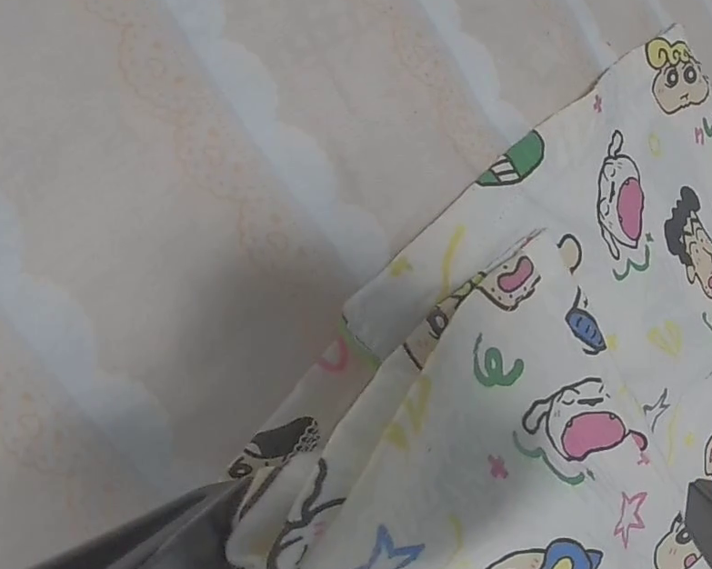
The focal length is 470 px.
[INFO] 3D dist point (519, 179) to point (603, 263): 5 cm.
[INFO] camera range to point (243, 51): 13 cm.
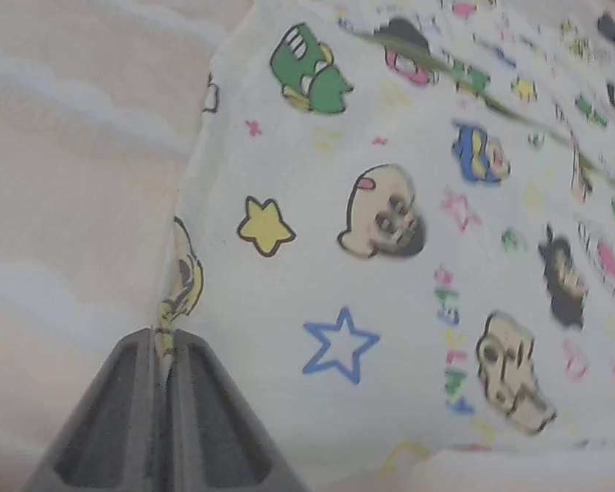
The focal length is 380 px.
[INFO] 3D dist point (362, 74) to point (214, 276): 13 cm.
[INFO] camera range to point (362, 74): 19 cm.
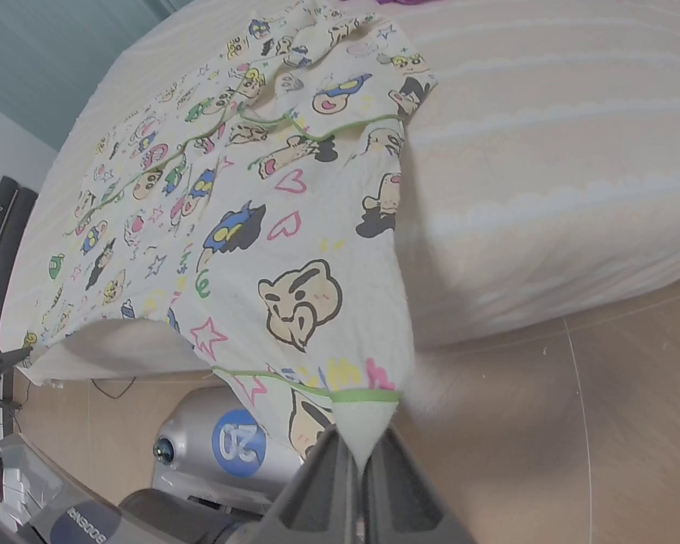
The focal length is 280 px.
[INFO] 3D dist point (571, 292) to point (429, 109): 20 cm.
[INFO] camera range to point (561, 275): 18 cm.
